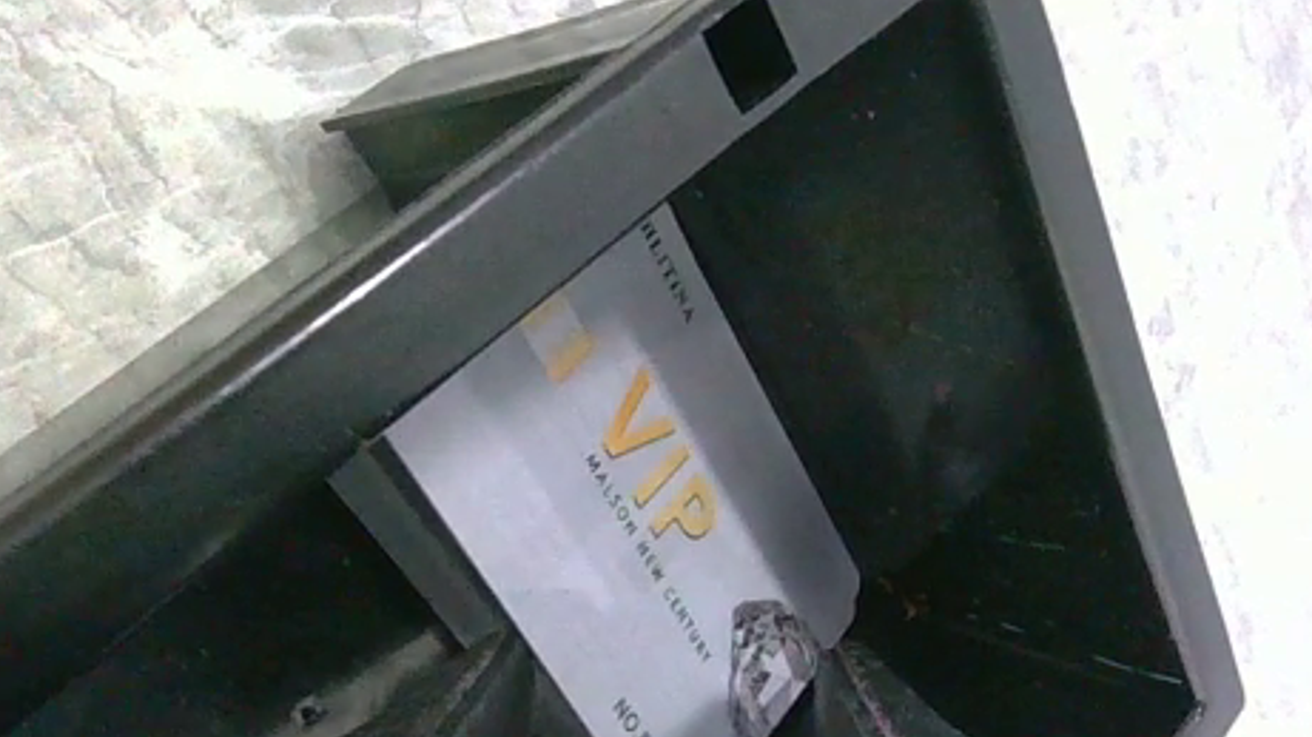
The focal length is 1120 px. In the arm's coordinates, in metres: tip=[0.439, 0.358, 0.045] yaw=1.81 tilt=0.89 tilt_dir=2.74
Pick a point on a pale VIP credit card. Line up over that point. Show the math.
Pale VIP credit card: pixel (610, 465)
Where the gripper would land: (622, 616)
Offset right in the image ≈ -0.002 m
Offset up in the image ≈ 0.022 m
Image right, in the arm's axes = (cos(yaw), sin(yaw)) = (cos(1.81), sin(1.81)) = (-0.237, 0.972)
Image up, in the arm's axes = (-sin(yaw), cos(yaw)) = (-0.972, -0.237)
Move = offset right × image right + offset up × image up = -0.002 × (-0.237, 0.972) + 0.022 × (-0.972, -0.237) = (-0.021, -0.007) m
Target = tip + move = (0.439, 0.358) + (-0.021, -0.007) = (0.418, 0.351) m
Distance to move = √((-0.021)² + (-0.007)²) = 0.022 m
Lined up before the move (within 0.02 m)? 0.022 ≥ 0.02, so no
